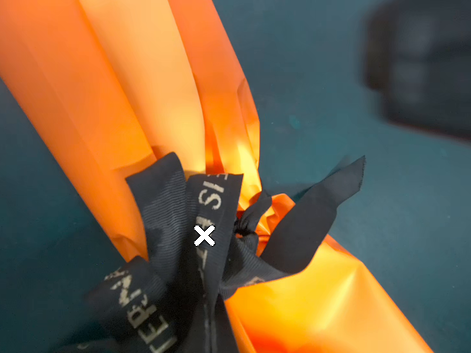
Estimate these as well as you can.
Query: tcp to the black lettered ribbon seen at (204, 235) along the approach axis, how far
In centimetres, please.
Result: 0.9 cm.
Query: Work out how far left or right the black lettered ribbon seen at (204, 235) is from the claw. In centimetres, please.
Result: Left by 0.1 cm.
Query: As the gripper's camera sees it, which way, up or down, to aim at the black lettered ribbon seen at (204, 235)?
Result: Up.
